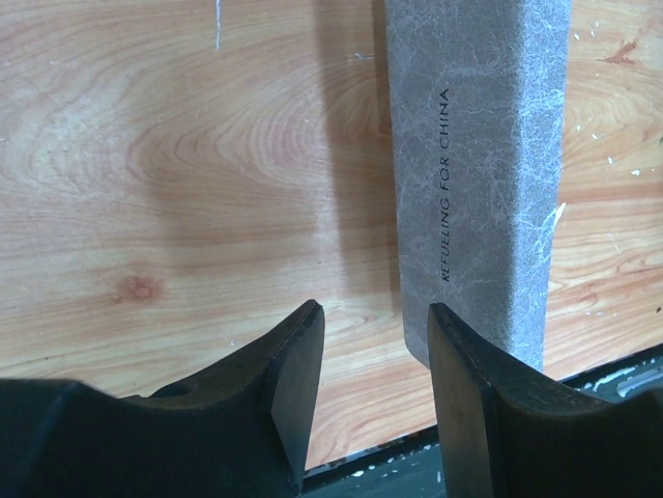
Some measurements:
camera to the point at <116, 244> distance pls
About 0.171 metres
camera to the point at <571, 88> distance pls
About 0.219 metres
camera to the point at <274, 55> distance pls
About 0.169 metres
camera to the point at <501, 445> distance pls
About 0.059 metres
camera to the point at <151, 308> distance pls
About 0.182 metres
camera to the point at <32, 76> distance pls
About 0.148 metres
